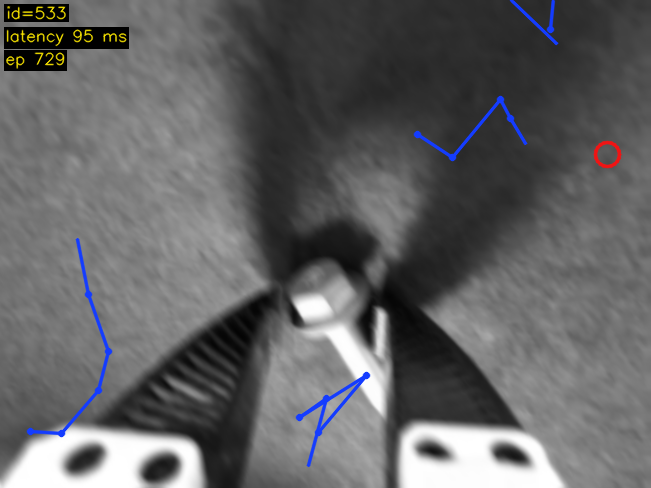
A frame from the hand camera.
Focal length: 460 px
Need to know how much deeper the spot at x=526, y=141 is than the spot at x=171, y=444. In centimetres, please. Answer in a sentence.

The distance from the camera to the spot at x=526, y=141 exceeds that to the spot at x=171, y=444 by 2.4 cm.

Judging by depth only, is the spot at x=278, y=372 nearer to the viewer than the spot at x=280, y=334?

No.

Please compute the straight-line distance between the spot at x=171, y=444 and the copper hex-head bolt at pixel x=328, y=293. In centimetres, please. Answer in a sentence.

distance from the spot at x=171, y=444 to the copper hex-head bolt at pixel x=328, y=293 is roughly 5.0 cm

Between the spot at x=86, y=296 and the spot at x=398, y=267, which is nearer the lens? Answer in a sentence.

Between the spot at x=398, y=267 and the spot at x=86, y=296, the lens is nearest to the spot at x=398, y=267.

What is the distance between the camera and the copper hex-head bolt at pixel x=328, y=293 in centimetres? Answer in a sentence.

Seen from the camera, the copper hex-head bolt at pixel x=328, y=293 lies at a depth of 11.2 cm.

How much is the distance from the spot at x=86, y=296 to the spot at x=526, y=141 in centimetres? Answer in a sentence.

In the real scene, the spot at x=86, y=296 and the spot at x=526, y=141 are separated by 12.8 cm, point to point.

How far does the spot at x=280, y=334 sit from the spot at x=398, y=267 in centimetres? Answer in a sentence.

distance from the spot at x=398, y=267 to the spot at x=280, y=334 is roughly 3.6 cm

